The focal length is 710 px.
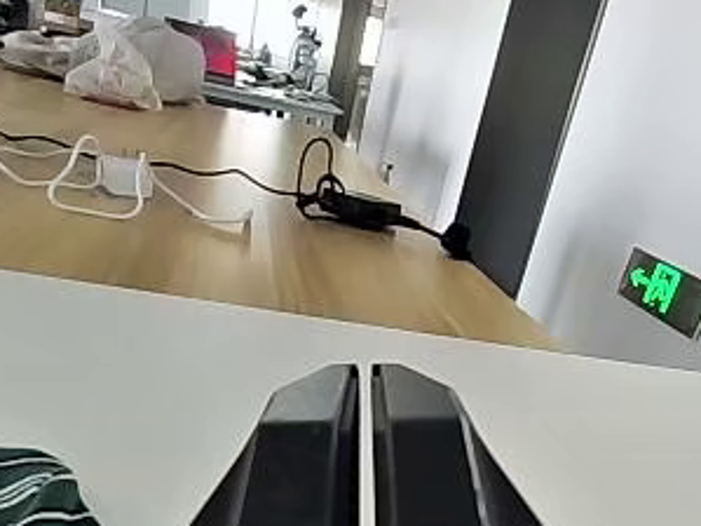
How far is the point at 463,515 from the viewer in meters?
0.064

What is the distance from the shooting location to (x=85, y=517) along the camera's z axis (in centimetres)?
24.2

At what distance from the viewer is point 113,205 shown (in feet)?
2.272

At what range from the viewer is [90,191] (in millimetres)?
724

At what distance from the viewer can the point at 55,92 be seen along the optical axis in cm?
132.8

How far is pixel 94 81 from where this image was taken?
137.1cm

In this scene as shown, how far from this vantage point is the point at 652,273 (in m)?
1.598

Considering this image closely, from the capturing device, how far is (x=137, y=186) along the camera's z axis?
0.747 metres

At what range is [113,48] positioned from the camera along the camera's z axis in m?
1.404
